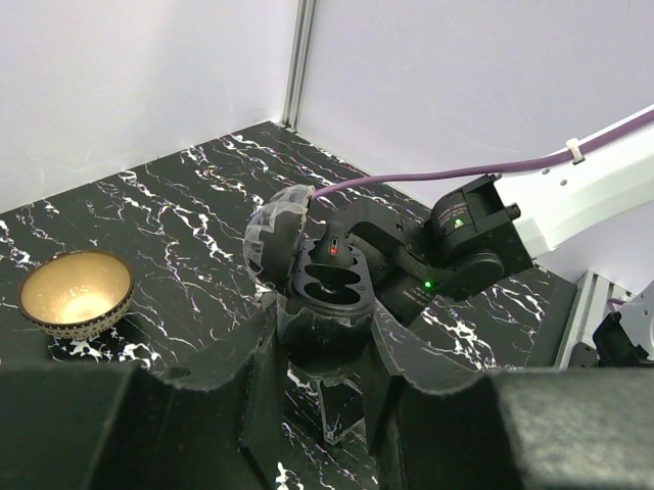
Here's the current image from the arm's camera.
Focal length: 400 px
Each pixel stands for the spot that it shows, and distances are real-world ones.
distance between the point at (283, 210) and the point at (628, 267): 83.1 centimeters
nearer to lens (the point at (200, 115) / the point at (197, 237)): the point at (197, 237)
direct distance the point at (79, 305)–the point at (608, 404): 53.6 centimeters
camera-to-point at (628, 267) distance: 71.3 centimeters
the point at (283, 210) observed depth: 9.6 centimeters
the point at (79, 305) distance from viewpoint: 46.3 centimeters
